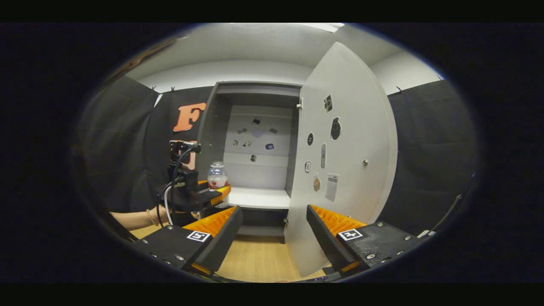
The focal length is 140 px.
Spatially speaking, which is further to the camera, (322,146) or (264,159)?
(264,159)

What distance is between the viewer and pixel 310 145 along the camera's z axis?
345mm

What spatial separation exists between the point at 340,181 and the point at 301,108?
37.9 cm

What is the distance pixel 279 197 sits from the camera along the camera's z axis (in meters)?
0.634

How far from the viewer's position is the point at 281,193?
0.712 m

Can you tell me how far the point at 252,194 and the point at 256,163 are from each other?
21.1 cm

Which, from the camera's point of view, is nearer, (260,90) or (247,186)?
(260,90)

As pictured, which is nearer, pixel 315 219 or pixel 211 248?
pixel 211 248

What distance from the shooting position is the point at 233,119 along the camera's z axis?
751 millimetres

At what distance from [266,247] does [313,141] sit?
57.1 cm

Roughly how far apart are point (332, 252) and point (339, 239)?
1.2 centimetres

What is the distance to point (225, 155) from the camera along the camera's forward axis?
2.443 ft

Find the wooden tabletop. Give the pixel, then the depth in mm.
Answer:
(255, 255), 434 mm

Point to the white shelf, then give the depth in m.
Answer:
(259, 198), 0.608 m

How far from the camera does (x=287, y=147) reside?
0.786 meters

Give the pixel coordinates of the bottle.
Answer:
(216, 177)

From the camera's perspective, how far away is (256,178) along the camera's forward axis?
0.768 m

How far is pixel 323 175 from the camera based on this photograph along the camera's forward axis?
245mm

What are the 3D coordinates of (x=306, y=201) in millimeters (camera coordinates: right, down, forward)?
(88, 131, 323)

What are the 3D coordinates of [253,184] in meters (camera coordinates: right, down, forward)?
(-0.112, 0.185, 0.768)
